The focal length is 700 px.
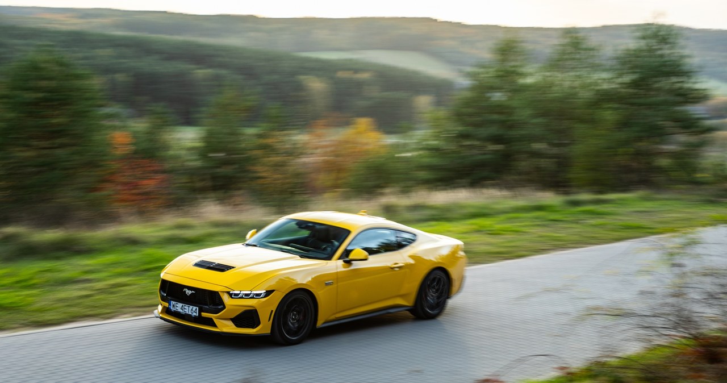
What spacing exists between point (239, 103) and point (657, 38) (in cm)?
2274

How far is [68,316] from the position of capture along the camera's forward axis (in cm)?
857

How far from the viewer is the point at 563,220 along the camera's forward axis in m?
19.9

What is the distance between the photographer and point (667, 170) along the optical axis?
3625cm

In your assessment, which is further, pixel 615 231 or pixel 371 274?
pixel 615 231

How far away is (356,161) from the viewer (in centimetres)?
4400

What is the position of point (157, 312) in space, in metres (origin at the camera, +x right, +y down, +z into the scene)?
(-2.27, 1.33, 7.73)

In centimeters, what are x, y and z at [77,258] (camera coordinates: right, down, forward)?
(-520, 121, 1277)

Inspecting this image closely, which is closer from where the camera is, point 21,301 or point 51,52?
point 21,301

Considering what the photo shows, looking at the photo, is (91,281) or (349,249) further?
(91,281)

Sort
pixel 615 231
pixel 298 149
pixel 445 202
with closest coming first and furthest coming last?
pixel 615 231
pixel 445 202
pixel 298 149

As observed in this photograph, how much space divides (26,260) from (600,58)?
34.3m

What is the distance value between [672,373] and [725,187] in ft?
98.9

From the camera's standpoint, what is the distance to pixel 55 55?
25875mm

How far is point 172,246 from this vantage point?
14.5 metres

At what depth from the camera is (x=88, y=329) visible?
25.9 ft

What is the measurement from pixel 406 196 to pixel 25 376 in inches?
1029

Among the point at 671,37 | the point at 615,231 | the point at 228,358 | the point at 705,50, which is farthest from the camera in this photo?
the point at 705,50

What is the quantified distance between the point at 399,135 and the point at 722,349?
37615mm

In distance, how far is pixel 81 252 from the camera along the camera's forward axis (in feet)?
44.0

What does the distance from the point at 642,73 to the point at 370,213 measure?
2257cm

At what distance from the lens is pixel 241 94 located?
40.3m

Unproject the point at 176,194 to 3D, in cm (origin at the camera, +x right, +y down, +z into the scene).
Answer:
(-990, 17, 3728)
